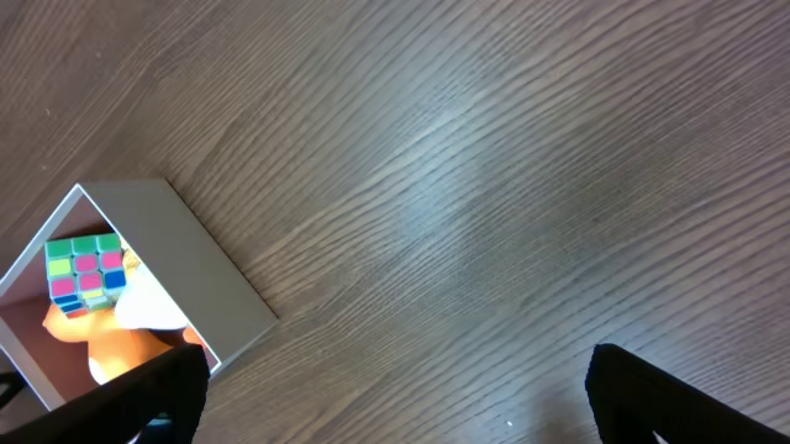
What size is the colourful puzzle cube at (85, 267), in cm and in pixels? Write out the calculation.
Actual size ≈ 7.1 cm
Edge pixels: (81, 236), (91, 311)
Size in pixels = √((91 − 81)² + (311 − 236)²) = 76 px
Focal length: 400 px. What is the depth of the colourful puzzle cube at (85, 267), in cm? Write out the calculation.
Distance = focal length × actual size / size in pixels = 400 × 7.1 / 76 = 37.4 cm
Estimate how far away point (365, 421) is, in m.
0.395
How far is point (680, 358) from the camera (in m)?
0.316
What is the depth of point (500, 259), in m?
0.340
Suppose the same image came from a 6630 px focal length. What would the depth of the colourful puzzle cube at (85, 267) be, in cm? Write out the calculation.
Distance = focal length × actual size / size in pixels = 6630 × 7.1 / 76 = 619.4 cm
